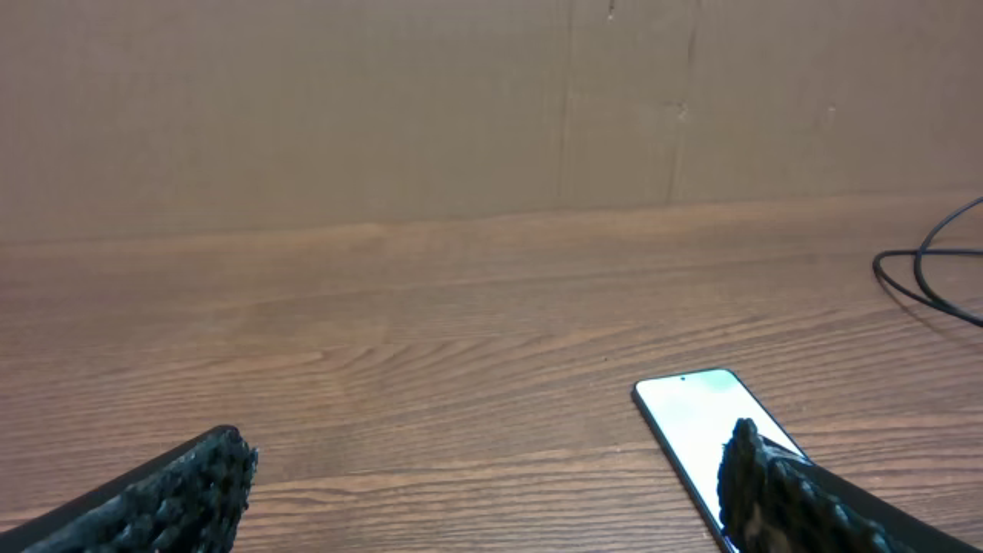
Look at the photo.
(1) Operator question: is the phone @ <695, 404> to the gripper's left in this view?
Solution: no
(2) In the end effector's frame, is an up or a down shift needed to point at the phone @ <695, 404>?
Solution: down
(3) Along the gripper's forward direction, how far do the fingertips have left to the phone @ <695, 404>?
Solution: 186 mm
